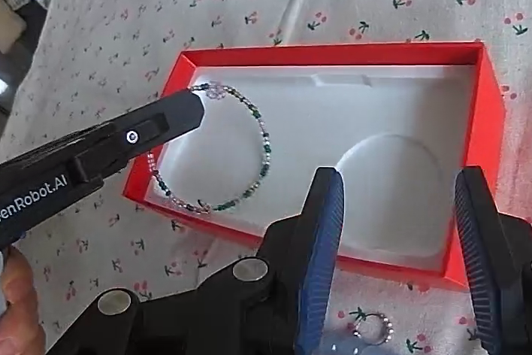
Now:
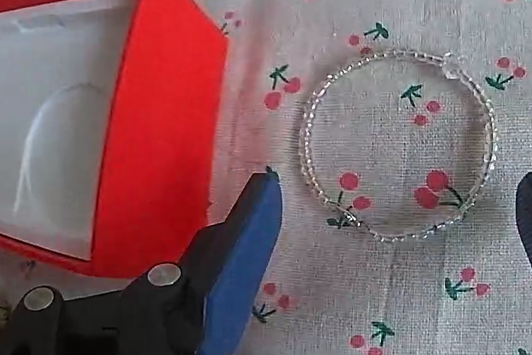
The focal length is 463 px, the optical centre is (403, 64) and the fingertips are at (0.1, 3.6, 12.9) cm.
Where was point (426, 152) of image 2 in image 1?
out of view
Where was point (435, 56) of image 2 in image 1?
out of view
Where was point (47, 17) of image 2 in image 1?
[354, 76]
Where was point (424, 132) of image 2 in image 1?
out of view
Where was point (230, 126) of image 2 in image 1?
[510, 175]
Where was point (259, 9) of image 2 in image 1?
[531, 86]
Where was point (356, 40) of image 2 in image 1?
out of view
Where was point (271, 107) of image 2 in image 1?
out of view
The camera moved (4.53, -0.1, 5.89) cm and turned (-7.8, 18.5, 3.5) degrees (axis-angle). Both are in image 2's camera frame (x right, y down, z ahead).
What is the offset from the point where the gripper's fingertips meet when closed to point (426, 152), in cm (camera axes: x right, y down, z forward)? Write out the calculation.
Same point in image 1: out of view, so can't triangulate
Depth by eye ≈ 14.1 cm
Right of the camera = (x - centre x) * depth / focal length = (426 - 403) * 14.1 / 463 = 0.7 cm
Down from the camera = (y - centre y) * depth / focal length = (152 - 64) * 14.1 / 463 = 2.7 cm
From the fingertips = (right, down, depth) - fingertips = (0.7, 2.7, 14.1) - (0.1, 3.6, 12.9) = (0.6, -0.9, 1.2) cm
If I closed now, would that point be between the fingertips? maybe
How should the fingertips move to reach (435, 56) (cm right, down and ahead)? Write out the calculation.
Same point in image 1: out of view, so can't triangulate
Depth by eye ≈ 15.4 cm
Right of the camera = (x - centre x) * depth / focal length = (435 - 403) * 15.4 / 463 = 1.1 cm
Down from the camera = (y - centre y) * depth / focal length = (56 - 64) * 15.4 / 463 = -0.3 cm
From the fingertips = (right, down, depth) - fingertips = (1.1, -0.3, 15.4) - (0.1, 3.6, 12.9) = (1.0, -3.9, 2.5) cm
If I closed now, would that point be between the fingertips? no
